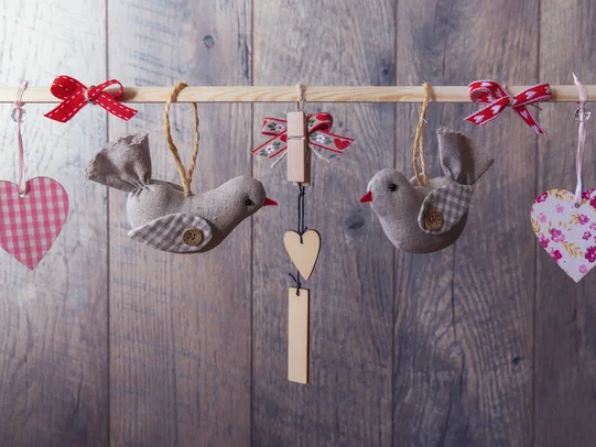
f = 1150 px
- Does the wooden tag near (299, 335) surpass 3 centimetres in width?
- nope
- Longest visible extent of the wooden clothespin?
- I'd guess 5.6 centimetres.
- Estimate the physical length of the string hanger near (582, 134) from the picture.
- That's around 10.3 centimetres.
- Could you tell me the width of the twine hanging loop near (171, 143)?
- Best guess: 2.6 centimetres.
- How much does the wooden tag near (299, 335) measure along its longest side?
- It's 7.5 centimetres long.
